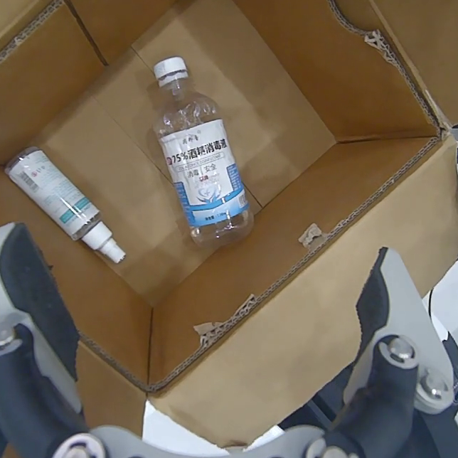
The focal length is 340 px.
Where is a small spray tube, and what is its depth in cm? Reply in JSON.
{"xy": [59, 201], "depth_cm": 32.6}
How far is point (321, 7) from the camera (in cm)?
25.2
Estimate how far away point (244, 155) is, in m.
0.380
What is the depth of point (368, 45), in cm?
24.4
